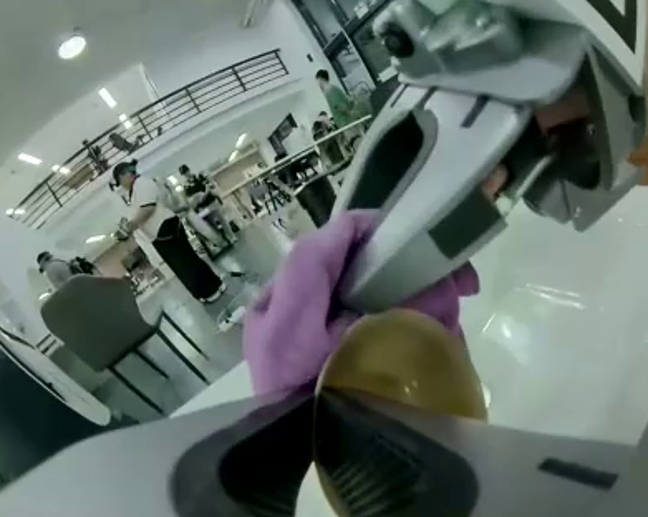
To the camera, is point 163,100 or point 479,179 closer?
point 479,179

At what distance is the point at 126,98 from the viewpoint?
3.83 metres

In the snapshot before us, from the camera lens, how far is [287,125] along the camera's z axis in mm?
5307

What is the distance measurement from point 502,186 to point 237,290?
2.15m

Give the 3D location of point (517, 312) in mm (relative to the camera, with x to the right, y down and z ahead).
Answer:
(199, 55, 217)

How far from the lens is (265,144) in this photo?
5.33 meters

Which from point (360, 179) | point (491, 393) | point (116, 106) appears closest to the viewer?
point (360, 179)

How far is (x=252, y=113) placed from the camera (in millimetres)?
4990

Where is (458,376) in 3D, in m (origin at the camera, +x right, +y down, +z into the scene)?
(0.080, 0.070, 0.130)

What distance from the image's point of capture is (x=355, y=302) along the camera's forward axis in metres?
0.10

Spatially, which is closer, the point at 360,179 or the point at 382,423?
the point at 382,423

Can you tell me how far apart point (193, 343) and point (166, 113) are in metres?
5.26

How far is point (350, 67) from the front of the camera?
163.92 inches

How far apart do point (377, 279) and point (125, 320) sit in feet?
3.86

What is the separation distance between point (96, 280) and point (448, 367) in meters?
1.16

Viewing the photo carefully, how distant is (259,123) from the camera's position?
5188mm

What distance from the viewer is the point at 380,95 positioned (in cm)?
182.5
